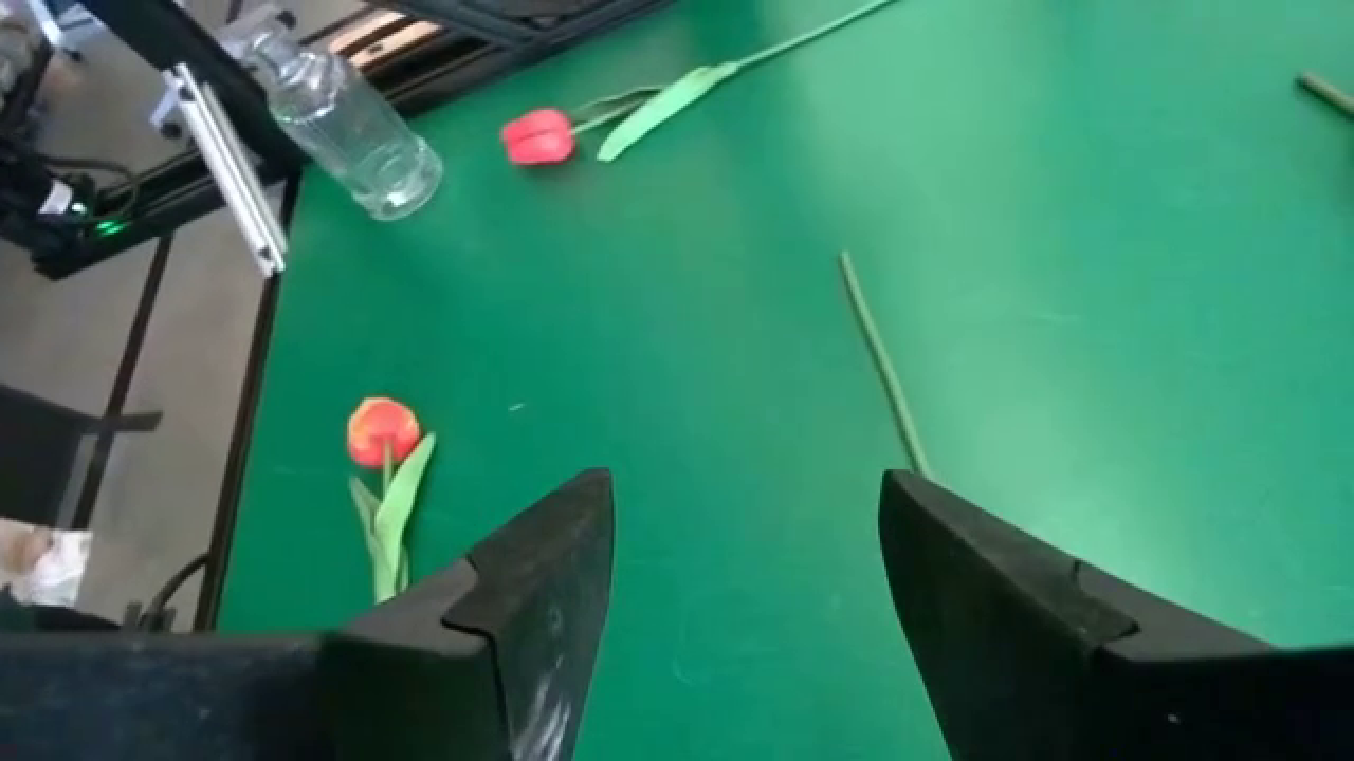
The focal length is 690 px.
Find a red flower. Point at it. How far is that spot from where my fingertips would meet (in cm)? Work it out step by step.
Where the fingertips would meet: pixel (751, 501), depth ≈ 10.9 cm
Red flower: pixel (538, 136), depth ≈ 43.1 cm
Ahead = object depth − fingertip depth = 43.1 − 10.9 = 32.2 cm
Right of the fingertips ≈ -10.3 cm
Down from the fingertips ≈ -17.6 cm
Straight-line distance = √(ahead² + right² + down²) = √(32.2² + (-10.3)² + (-17.6)²) = 38.1 cm
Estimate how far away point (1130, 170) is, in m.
0.314
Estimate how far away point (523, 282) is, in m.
0.414
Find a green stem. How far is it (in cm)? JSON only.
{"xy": [904, 421], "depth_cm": 29.4}
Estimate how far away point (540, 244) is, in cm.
42.4
